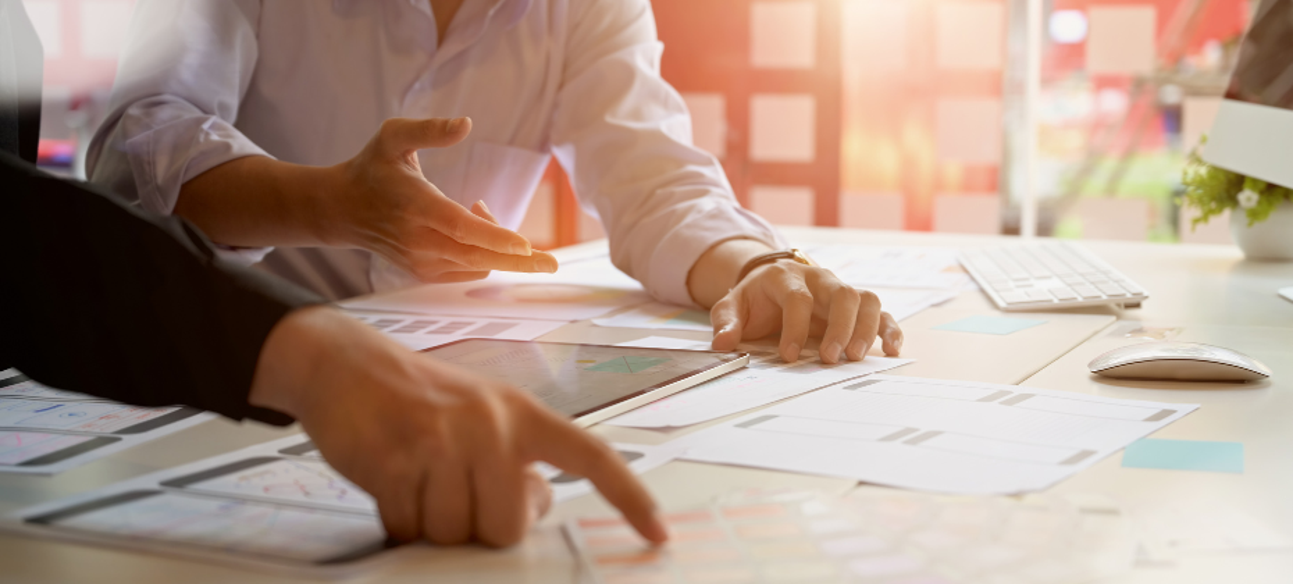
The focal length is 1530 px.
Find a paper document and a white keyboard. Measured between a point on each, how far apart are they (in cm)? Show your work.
Paper document: pixel (933, 434), depth: about 87.2 cm
White keyboard: pixel (1048, 277), depth: about 140.7 cm
Offset across the image: about 22.6 cm
Depth offset = 140.7 - 87.2 = 53.5 cm
Total distance = sqrt(offset across the image^2 + depth offset^2) = sqrt(22.6^2 + 53.5^2) = 58.1 cm
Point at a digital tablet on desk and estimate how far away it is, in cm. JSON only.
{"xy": [590, 373], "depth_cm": 101.4}
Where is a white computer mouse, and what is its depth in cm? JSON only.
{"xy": [1178, 363], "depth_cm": 99.7}
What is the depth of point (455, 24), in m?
1.491
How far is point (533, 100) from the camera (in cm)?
156.9
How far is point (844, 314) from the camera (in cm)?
108.7
